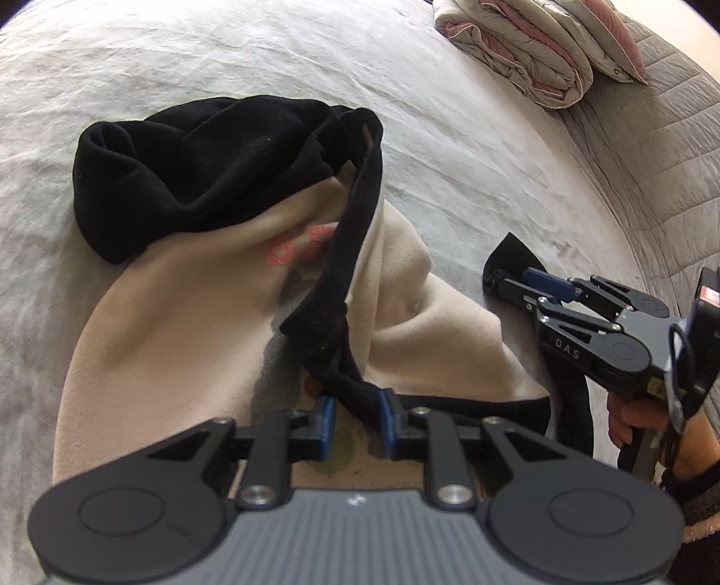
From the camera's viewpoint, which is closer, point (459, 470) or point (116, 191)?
point (459, 470)

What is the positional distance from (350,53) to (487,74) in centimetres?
49.6

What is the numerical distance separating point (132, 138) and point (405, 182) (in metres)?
0.23

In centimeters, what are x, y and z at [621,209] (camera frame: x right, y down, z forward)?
(70.3, -28.5, 64.8)

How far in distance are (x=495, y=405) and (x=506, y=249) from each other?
0.15 metres

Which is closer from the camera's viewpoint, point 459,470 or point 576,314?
point 459,470

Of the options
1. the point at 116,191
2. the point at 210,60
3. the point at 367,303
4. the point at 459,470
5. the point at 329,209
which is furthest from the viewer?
the point at 210,60

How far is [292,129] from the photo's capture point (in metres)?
0.18

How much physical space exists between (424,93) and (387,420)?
0.47 m

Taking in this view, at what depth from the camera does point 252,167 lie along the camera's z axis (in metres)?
0.16

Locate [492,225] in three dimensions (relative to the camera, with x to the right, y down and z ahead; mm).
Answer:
(150, -101, 340)

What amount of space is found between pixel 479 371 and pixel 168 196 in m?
0.21

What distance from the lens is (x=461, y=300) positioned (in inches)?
8.36

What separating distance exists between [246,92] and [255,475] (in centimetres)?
30.8

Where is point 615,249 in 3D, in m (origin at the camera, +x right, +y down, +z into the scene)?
(0.565, -0.147, 0.559)

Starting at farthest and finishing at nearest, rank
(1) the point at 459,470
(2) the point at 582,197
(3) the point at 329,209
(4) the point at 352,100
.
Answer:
(2) the point at 582,197
(4) the point at 352,100
(3) the point at 329,209
(1) the point at 459,470

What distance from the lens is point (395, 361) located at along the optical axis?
20.1 cm

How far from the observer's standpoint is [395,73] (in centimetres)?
39.0

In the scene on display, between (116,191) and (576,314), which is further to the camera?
(576,314)

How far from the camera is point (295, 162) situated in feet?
0.61

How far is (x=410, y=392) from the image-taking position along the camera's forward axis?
0.20m

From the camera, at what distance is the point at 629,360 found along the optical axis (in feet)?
0.52

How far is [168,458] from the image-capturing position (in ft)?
0.24
